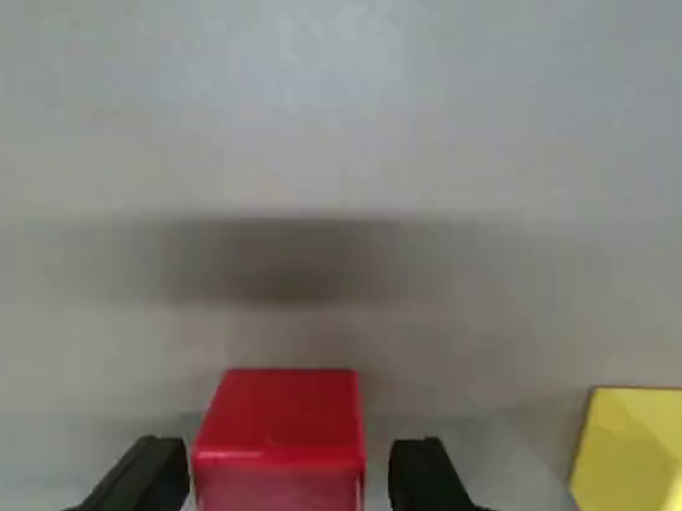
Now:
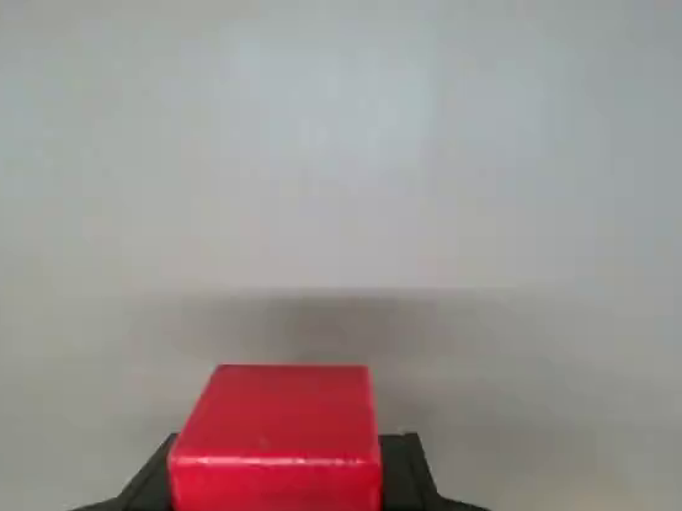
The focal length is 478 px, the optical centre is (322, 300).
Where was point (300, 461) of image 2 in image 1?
moved
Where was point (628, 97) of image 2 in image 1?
out of view
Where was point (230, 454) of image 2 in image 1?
moved
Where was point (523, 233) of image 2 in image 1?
out of view
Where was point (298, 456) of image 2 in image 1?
moved
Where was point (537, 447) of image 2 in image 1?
[564, 282]
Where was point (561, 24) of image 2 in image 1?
out of view
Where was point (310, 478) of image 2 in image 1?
moved
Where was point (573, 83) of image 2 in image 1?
out of view
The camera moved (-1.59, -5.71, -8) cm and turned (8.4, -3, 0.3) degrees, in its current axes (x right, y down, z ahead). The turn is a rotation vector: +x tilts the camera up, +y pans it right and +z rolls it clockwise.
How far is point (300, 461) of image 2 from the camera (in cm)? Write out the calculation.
Match in image 1: it moved, so can't triangulate
Depth ≈ 10.3 cm
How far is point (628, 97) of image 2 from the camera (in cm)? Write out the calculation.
Match in image 1: out of view, so can't triangulate
Depth ≈ 20.8 cm
